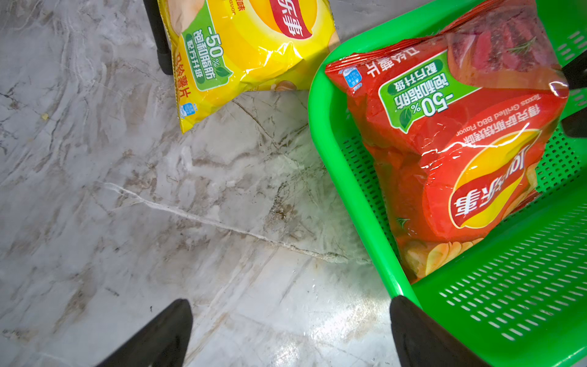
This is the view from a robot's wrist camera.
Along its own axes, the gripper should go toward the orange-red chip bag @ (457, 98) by thirteen centimetres to the right and eight centimetres up.
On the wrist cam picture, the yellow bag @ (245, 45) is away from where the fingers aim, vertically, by eleven centimetres up.
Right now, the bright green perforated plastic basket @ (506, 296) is twenty-one centimetres from the gripper tips.
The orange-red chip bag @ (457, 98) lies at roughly sixteen centimetres from the camera.
